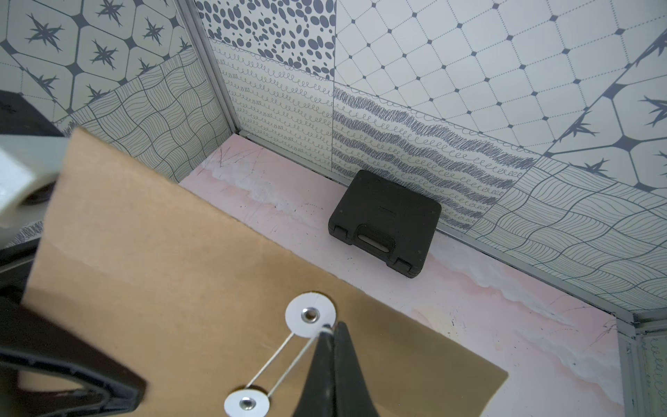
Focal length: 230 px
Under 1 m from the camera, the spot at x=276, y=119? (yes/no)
yes
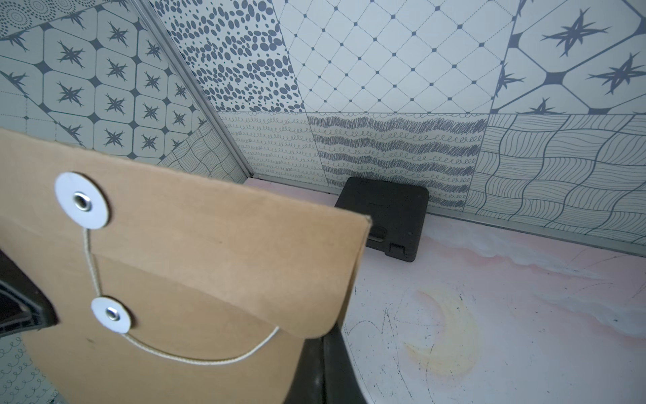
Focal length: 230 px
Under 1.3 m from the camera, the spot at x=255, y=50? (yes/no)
yes
